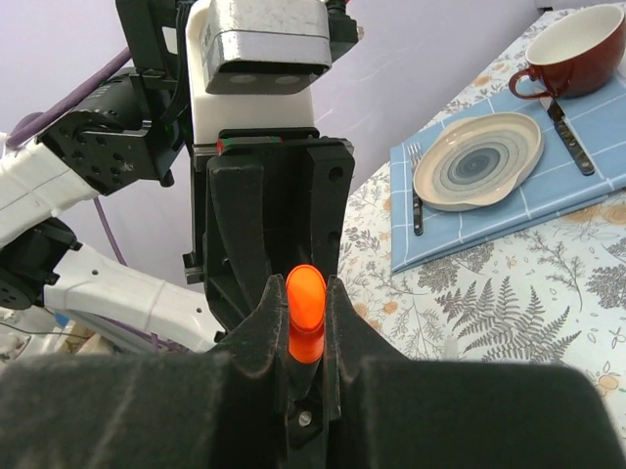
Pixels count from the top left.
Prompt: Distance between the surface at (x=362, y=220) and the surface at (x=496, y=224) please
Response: 24.1 centimetres.

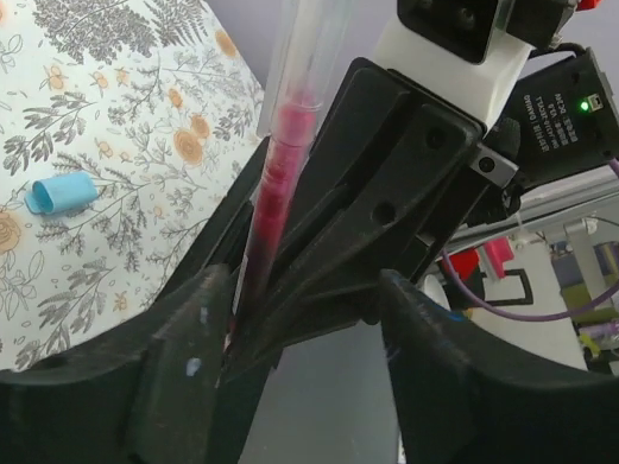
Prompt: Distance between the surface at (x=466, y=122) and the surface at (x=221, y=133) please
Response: 40.7 centimetres.

